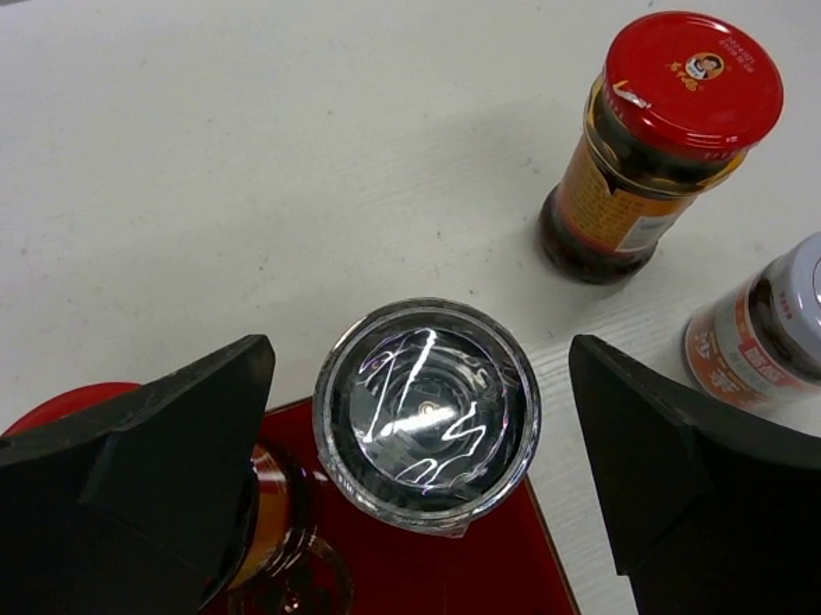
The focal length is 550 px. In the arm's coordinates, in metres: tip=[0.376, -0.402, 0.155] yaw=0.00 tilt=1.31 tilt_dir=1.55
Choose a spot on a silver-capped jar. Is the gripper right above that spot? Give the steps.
Silver-capped jar: pixel (428, 409)
Spot straight below the gripper: (417, 353)
Offset right in the image: about 0.003 m
Offset up in the image: about -0.015 m
Image right, in the arm's axes = (cos(yaw), sin(yaw)) = (cos(0.00), sin(0.00)) = (1.000, 0.000)
Image up, in the arm's axes = (-sin(yaw), cos(yaw)) = (0.000, 1.000)
Move = offset right * image right + offset up * image up = 0.003 * (1.000, 0.000) + (-0.015) * (0.000, 1.000) = (0.003, -0.015) m
Goal = tip + move = (0.376, -0.402) + (0.003, -0.015) = (0.379, -0.417) m
Distance to move = sqrt(0.003^2 + (-0.015)^2) = 0.015 m
Lined up (within 0.02 m)? 0.015 < 0.02, so yes
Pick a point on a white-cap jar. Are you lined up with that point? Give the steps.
White-cap jar: pixel (803, 329)
Spot straight below the gripper: (417, 353)
Offset right in the image: about 0.151 m
Offset up in the image: about 0.026 m
Image right, in the arm's axes = (cos(yaw), sin(yaw)) = (cos(0.00), sin(0.00)) = (1.000, 0.000)
Image up, in the arm's axes = (-sin(yaw), cos(yaw)) = (0.000, 1.000)
Move = offset right * image right + offset up * image up = 0.151 * (1.000, 0.000) + 0.026 * (0.000, 1.000) = (0.151, 0.026) m
Goal = tip + move = (0.376, -0.402) + (0.151, 0.026) = (0.527, -0.376) m
Distance to move = sqrt(0.151^2 + 0.026^2) = 0.153 m
Lined up (within 0.02 m)? 0.153 >= 0.02, so no
